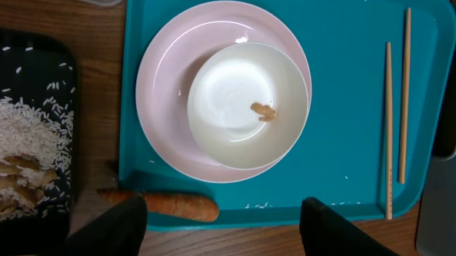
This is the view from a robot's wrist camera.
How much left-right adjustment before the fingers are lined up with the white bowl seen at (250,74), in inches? Right: 1.1 in.
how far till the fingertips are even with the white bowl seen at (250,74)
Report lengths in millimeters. ~193 mm.
